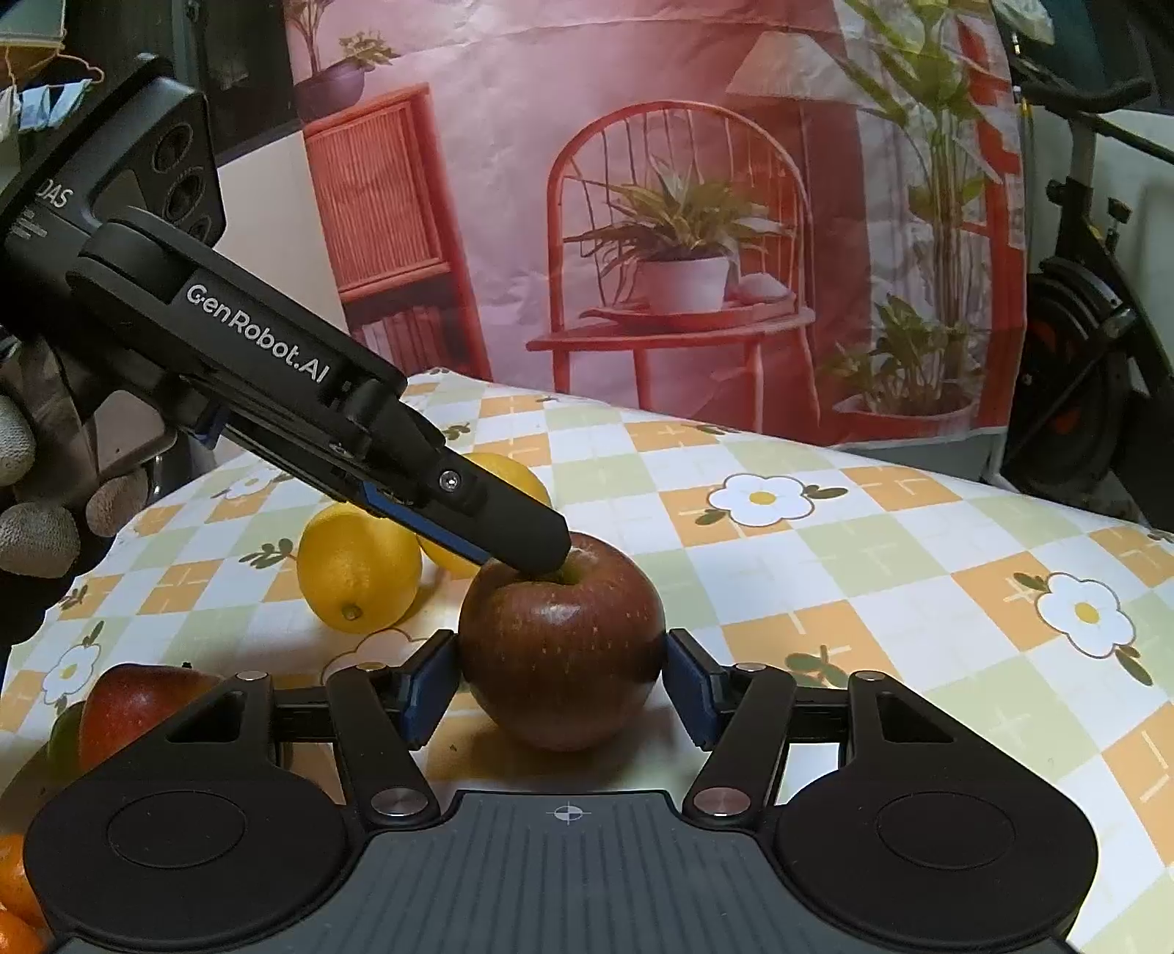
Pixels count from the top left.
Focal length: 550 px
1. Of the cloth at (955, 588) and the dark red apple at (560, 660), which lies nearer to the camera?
The dark red apple.
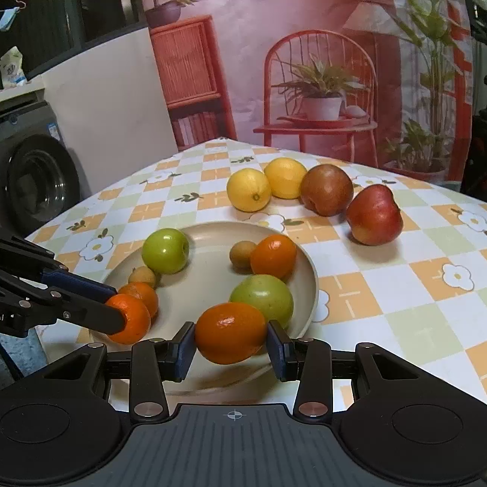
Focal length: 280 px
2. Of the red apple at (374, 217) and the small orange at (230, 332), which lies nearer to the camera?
The small orange.
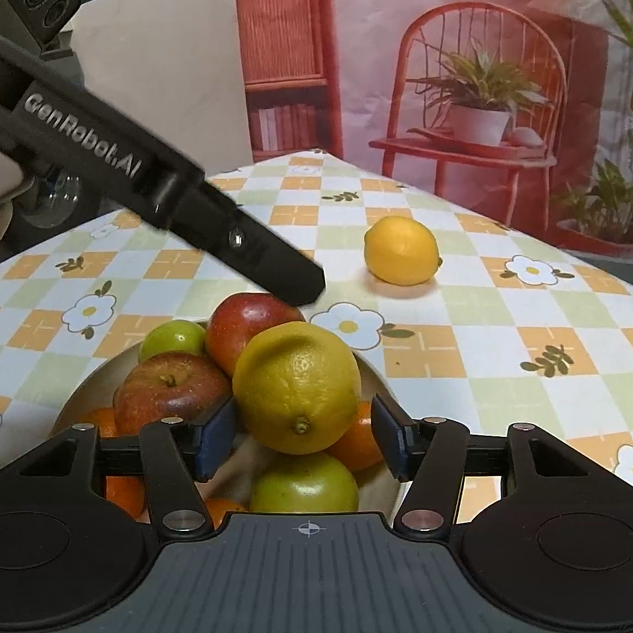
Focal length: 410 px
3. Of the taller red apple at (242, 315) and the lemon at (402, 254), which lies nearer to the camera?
The taller red apple.
